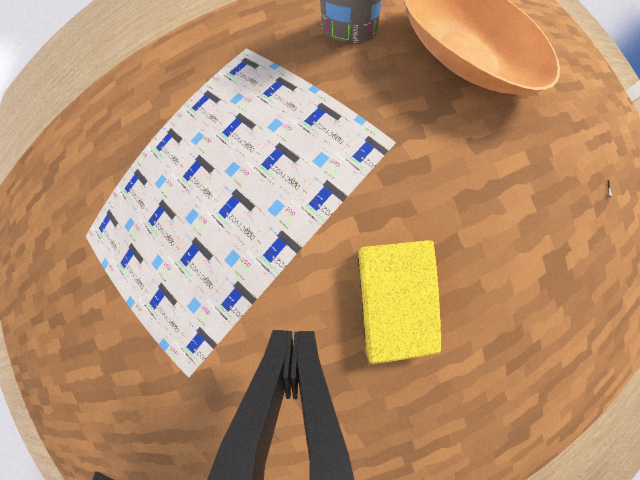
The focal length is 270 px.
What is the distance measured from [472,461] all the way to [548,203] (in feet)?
0.96

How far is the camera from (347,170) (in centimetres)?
22.9

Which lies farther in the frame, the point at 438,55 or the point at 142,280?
the point at 142,280

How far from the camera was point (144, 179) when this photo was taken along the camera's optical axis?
9.49 inches

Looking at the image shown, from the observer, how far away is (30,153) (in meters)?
0.27

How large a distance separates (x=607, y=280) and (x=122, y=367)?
0.59 m

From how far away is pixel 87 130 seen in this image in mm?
259

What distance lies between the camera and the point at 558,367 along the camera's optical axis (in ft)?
0.63

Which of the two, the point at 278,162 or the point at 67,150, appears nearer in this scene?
the point at 278,162

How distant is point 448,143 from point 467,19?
0.696 feet

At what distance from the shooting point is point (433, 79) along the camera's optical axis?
238mm

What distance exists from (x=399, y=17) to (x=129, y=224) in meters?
0.41

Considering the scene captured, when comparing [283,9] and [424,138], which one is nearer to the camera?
[424,138]

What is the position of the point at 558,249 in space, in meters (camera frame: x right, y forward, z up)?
(0.256, 0.209, -0.010)

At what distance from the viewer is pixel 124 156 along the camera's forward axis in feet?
0.81

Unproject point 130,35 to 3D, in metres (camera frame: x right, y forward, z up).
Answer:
(-1.666, 1.453, 1.798)

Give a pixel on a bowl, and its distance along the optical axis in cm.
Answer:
[486, 43], 23.8 cm

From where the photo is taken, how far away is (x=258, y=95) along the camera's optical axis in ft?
0.80

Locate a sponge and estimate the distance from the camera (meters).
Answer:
(400, 301), 0.189 meters
